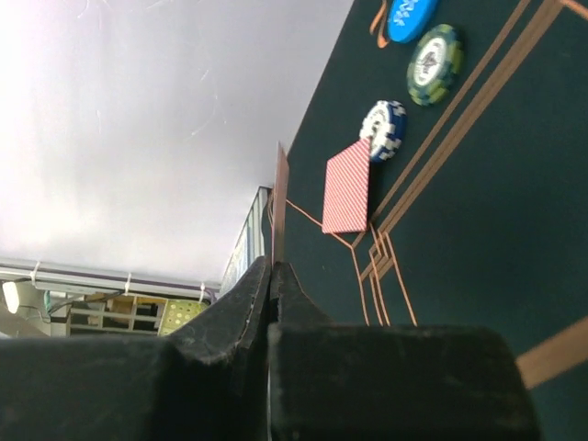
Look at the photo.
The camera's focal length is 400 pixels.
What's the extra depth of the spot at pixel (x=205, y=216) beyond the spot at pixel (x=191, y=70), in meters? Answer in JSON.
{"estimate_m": 0.198}
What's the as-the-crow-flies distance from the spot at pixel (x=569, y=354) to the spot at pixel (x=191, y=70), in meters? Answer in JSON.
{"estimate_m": 0.439}
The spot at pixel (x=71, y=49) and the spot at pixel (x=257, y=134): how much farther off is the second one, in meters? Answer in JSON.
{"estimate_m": 0.108}
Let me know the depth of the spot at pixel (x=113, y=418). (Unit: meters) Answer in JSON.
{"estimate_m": 0.030}
